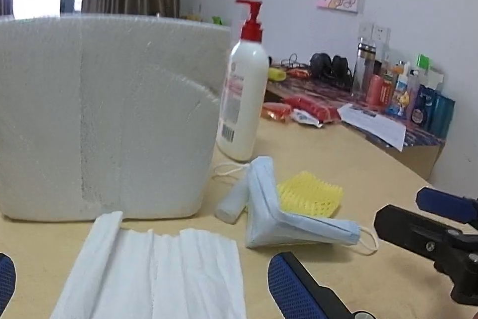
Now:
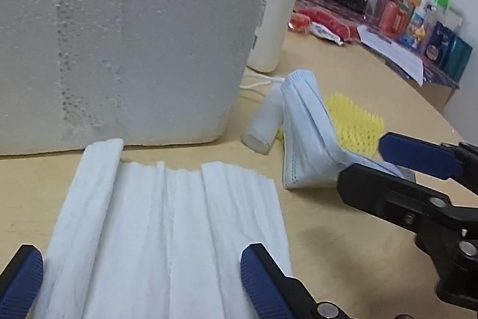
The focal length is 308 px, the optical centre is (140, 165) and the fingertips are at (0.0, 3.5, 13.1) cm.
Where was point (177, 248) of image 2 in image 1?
[159, 283]
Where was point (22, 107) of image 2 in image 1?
[52, 186]
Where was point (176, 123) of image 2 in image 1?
[161, 202]
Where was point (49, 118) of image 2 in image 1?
[71, 196]
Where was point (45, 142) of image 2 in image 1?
[67, 213]
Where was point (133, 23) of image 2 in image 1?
[130, 132]
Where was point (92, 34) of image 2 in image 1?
[103, 138]
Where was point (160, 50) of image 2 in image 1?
[147, 150]
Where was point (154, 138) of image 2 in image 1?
[146, 213]
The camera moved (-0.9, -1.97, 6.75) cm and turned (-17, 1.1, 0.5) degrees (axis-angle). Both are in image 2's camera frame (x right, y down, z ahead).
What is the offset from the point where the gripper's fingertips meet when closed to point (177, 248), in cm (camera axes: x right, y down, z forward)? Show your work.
Match in image 1: (159, 283)
Lens distortion: too large to triangulate
Depth ~ 14.1 cm
Right of the camera = (x - centre x) * depth / focal length = (177 - 140) * 14.1 / 308 = 1.7 cm
Down from the camera = (y - centre y) * depth / focal length = (248 - 165) * 14.1 / 308 = 3.8 cm
Offset = (right, down, depth) - fingertips = (1.7, 3.8, 14.1) - (0.0, 3.5, 13.1) = (1.7, 0.3, 1.0) cm
Between the fingers? maybe
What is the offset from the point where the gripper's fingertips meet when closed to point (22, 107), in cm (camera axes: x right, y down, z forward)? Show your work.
Match in image 1: (52, 186)
Lens distortion: too large to triangulate
Depth ~ 15.3 cm
Right of the camera ~ -6.3 cm
Down from the camera ~ -3.1 cm
Offset = (right, down, depth) - fingertips = (-6.3, -3.1, 15.3) - (0.0, 3.5, 13.1) = (-6.3, -6.6, 2.2) cm
Between the fingers? no
